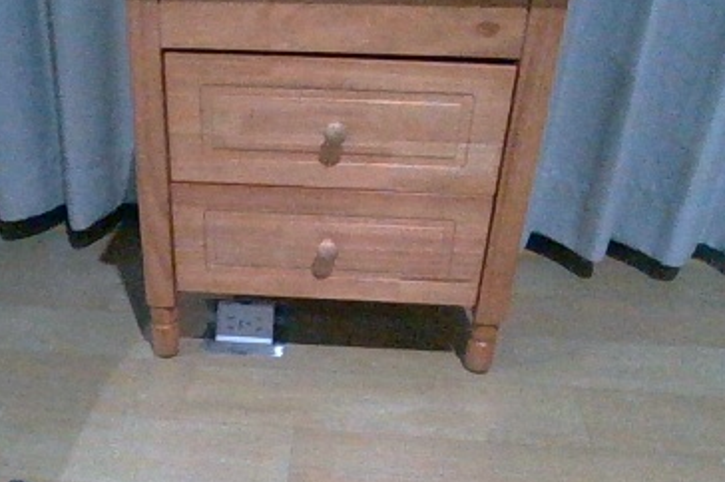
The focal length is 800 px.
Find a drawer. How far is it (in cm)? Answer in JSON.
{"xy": [255, 120], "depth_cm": 86.6}
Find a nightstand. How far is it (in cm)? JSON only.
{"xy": [345, 90], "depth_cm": 84.1}
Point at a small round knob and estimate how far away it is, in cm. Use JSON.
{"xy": [327, 249], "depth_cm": 93.6}
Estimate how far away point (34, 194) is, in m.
1.261
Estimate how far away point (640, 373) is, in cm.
104.7
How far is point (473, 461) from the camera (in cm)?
89.2
